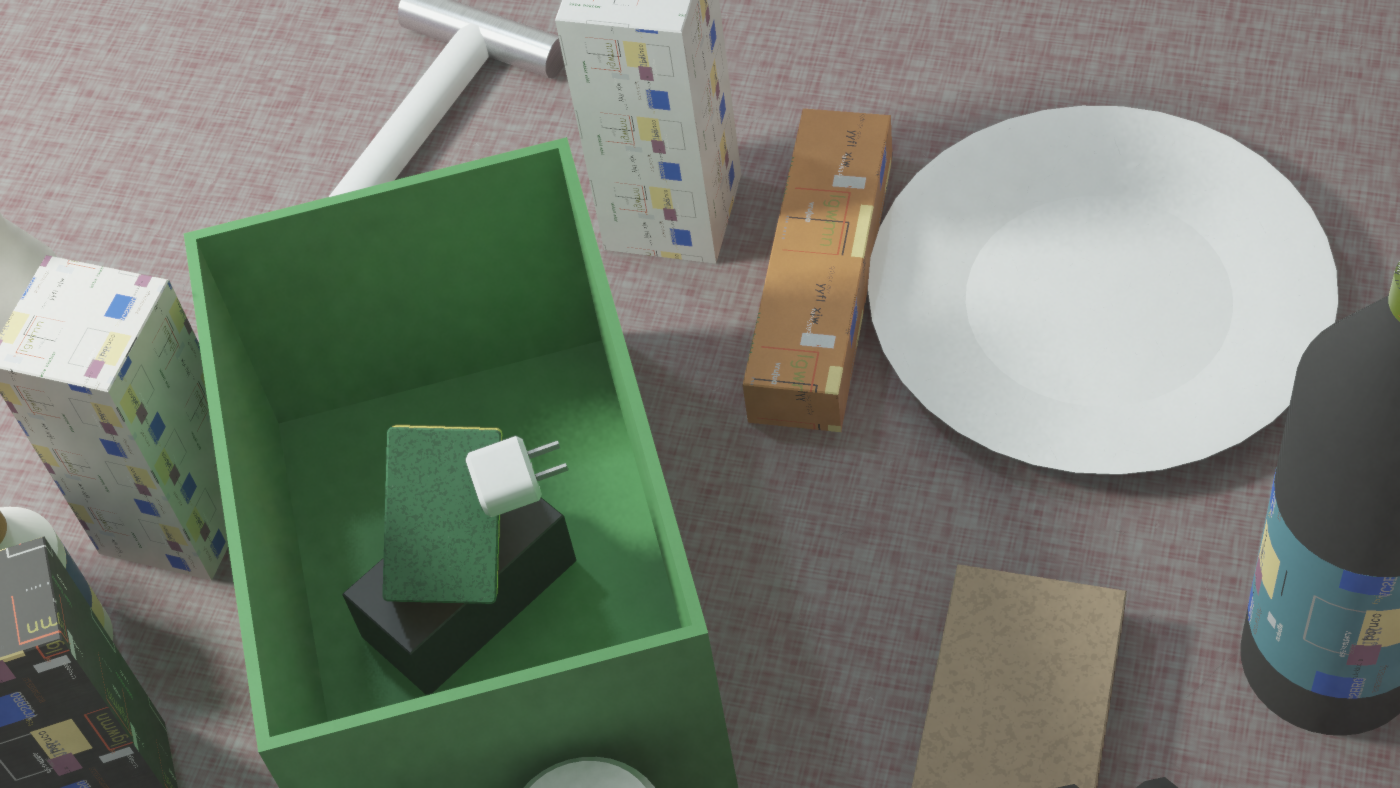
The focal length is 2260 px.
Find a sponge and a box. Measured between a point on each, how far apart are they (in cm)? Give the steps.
Sponge: at (437, 518), depth ≈ 111.4 cm
Box: at (819, 271), depth ≈ 125.5 cm
Gap across the image ≈ 23.5 cm
Depth gap = 125.5 − 111.4 = 14.1 cm
Straight-line distance = √(gap across the image² + depth gap²) = √(23.5² + 14.1²) = 27.4 cm
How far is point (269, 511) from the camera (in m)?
1.149
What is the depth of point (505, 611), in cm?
117.6
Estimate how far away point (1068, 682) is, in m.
1.109
